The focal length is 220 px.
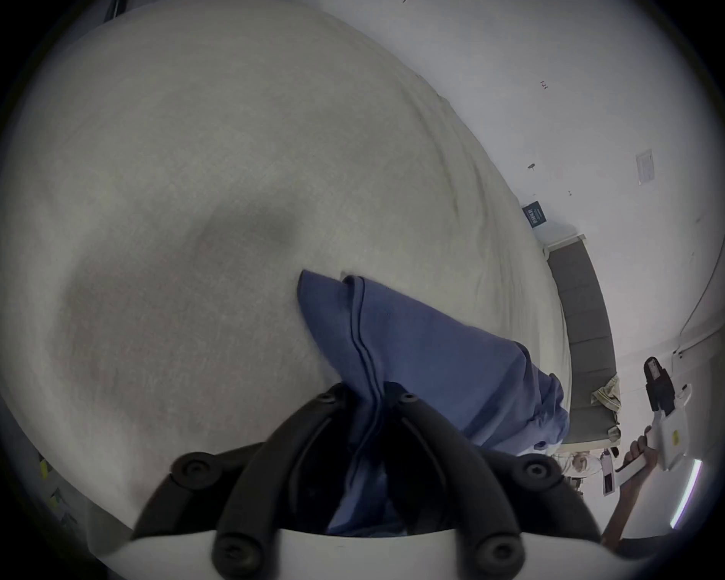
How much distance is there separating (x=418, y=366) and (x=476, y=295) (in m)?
0.132

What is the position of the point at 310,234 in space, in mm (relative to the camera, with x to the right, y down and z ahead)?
(-28, -30, 111)

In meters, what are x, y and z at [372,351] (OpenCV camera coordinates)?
(0.005, 0.032, 0.109)

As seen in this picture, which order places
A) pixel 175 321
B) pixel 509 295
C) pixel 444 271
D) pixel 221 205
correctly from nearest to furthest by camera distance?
pixel 175 321 → pixel 221 205 → pixel 444 271 → pixel 509 295

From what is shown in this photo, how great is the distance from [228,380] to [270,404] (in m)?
0.021

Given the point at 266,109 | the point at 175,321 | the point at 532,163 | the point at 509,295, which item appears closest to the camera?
the point at 175,321

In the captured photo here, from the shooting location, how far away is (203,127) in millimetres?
81

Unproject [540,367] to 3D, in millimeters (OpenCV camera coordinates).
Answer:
(437, 191, 395)

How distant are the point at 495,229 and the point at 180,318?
0.426 meters

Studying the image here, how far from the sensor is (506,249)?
357mm

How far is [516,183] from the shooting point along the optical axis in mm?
879

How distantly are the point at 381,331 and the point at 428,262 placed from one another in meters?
0.083

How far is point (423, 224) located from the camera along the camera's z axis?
0.181 meters

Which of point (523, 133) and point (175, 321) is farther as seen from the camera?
point (523, 133)

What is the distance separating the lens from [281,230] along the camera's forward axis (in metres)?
0.101

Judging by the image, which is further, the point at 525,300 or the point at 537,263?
the point at 537,263

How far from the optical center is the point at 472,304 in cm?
20.3

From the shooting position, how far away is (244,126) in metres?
0.097

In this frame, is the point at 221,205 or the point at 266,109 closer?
the point at 221,205

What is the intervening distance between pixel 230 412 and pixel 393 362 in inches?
3.39

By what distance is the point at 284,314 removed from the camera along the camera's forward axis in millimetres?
94

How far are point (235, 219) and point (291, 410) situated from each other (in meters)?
0.091

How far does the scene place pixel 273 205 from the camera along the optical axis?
0.331 feet
